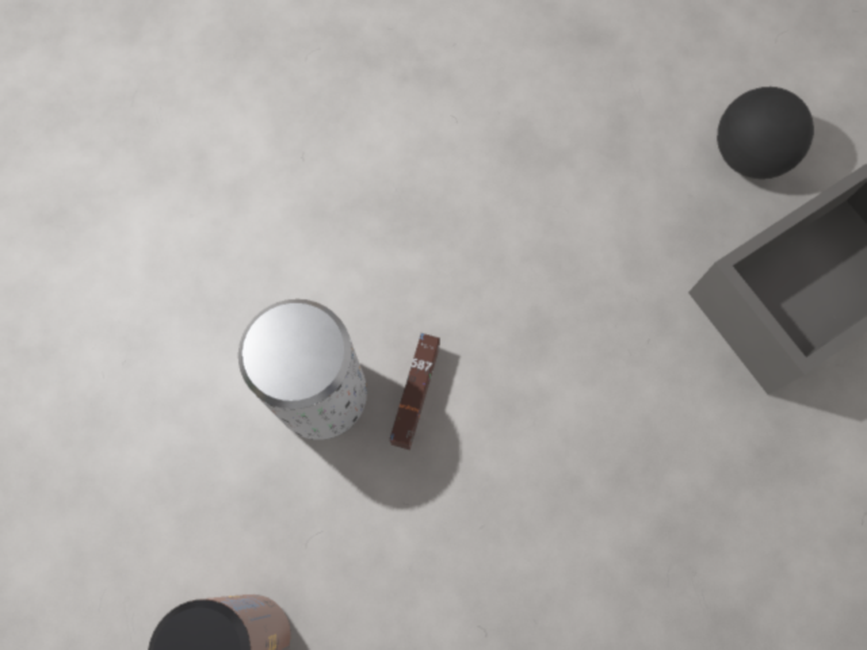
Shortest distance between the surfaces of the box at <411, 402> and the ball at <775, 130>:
10 in
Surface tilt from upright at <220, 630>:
90°
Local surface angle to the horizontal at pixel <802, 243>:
0°
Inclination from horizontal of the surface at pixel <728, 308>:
90°
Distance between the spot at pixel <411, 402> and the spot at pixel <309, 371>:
4 in
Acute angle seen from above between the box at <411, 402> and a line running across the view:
74°
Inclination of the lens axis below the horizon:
74°
